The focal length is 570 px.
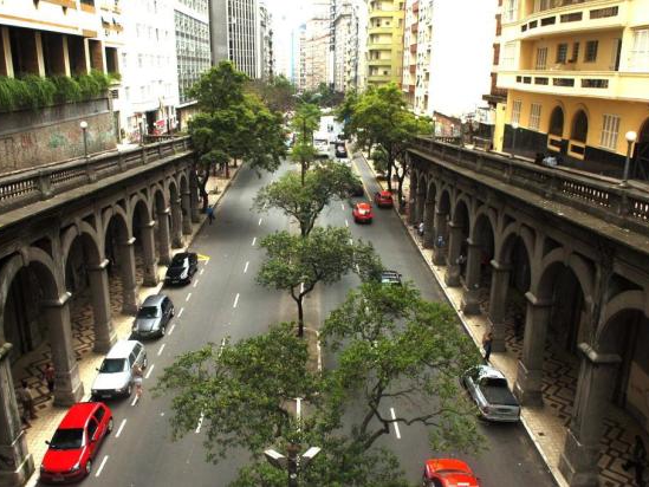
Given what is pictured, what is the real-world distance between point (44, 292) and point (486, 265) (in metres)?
30.9

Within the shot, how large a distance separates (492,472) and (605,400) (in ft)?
15.8

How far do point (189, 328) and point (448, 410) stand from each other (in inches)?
798

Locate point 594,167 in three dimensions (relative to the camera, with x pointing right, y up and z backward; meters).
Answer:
(14.91, 4.22, -31.96)

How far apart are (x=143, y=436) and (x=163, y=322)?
10071 mm

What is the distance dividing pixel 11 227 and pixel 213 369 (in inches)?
456

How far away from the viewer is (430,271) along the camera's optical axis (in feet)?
144

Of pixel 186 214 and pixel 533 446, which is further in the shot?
pixel 186 214

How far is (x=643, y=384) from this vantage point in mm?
23827

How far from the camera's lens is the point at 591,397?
19668 millimetres

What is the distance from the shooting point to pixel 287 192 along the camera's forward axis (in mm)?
40862

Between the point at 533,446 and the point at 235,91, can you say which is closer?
the point at 533,446

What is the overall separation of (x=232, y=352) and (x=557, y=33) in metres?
28.2

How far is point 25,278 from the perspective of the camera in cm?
3022

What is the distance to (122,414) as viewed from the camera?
24536mm

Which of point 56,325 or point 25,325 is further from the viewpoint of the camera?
point 25,325

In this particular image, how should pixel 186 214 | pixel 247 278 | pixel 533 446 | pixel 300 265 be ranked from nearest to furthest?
pixel 533 446 < pixel 300 265 < pixel 247 278 < pixel 186 214

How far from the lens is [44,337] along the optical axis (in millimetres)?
31728

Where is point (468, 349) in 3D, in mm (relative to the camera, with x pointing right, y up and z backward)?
(4282, -3143, -17088)

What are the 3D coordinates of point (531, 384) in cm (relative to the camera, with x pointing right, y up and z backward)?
(908, -621, -2532)

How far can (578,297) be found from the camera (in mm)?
29906

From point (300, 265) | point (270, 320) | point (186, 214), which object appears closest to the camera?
point (300, 265)

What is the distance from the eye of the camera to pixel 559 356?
30.5 m
